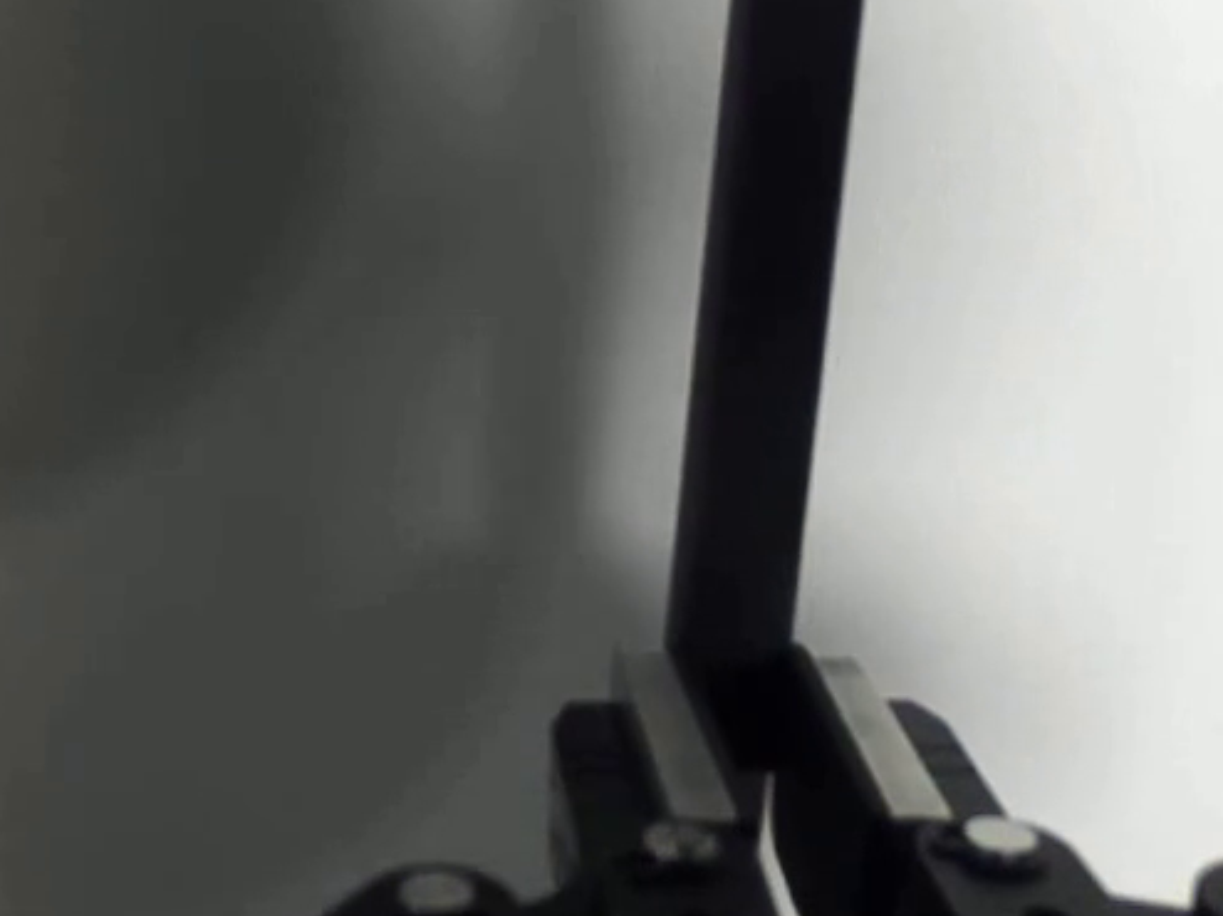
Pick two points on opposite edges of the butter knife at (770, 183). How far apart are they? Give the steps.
Physical size ≈ 1.2 cm
Edges: (712, 177), (842, 191)
Size in the image = √((842 − 712)² + (191 − 177)²) = 131 px
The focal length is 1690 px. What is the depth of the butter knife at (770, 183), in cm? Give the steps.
Depth = focal length × physical size ÷ size in the image = 1690 × 1.2 ÷ 131 = 15.5 cm
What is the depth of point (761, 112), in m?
0.149
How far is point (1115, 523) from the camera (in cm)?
22.5
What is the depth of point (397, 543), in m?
0.228
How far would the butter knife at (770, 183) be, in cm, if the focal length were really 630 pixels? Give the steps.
Depth = focal length × physical size ÷ size in the image = 630 × 1.2 ÷ 131 = 5.8 cm
